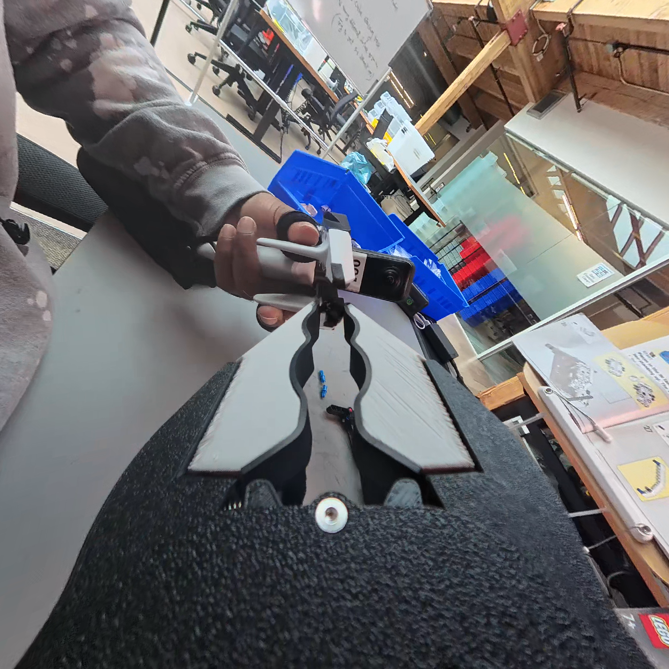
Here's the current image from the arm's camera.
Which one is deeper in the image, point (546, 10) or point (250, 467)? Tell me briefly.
Farther: point (546, 10)
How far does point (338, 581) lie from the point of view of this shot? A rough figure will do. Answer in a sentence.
Its depth is about 4cm.
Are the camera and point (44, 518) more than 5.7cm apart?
yep
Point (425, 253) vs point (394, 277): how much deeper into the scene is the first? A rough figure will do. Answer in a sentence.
Point (425, 253) is 62cm farther back.
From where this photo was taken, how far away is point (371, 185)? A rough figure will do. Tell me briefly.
322cm, roughly.
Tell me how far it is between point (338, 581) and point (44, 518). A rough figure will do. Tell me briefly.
Best guess: 18cm.
